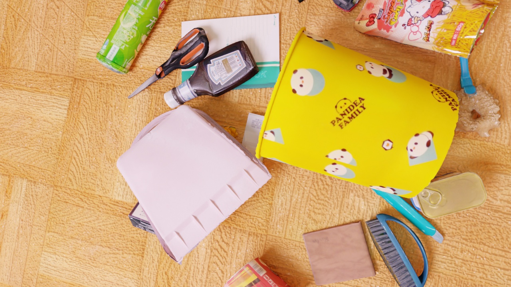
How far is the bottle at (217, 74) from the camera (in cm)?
73.2
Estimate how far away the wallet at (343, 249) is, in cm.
68.8
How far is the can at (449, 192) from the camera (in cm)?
62.4
